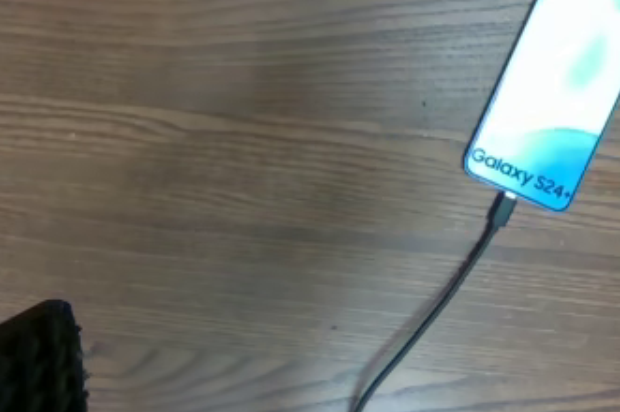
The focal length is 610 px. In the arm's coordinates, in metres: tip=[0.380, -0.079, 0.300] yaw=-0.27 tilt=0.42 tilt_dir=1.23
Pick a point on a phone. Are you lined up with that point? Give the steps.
Phone: pixel (592, 15)
Where the gripper would land: (360, 154)
Offset right in the image ≈ 0.148 m
Offset up in the image ≈ 0.092 m
Image right, in the arm's axes = (cos(yaw), sin(yaw)) = (cos(-0.27), sin(-0.27)) = (0.964, -0.267)
Image up, in the arm's axes = (-sin(yaw), cos(yaw)) = (0.267, 0.964)
Move = offset right × image right + offset up × image up = 0.148 × (0.964, -0.267) + 0.092 × (0.267, 0.964) = (0.167, 0.049) m
Target = tip + move = (0.380, -0.079) + (0.167, 0.049) = (0.547, -0.030) m
Distance to move = √(0.167² + 0.049²) = 0.174 m
Lined up (within 0.02 m)? 0.174 ≥ 0.02, so no
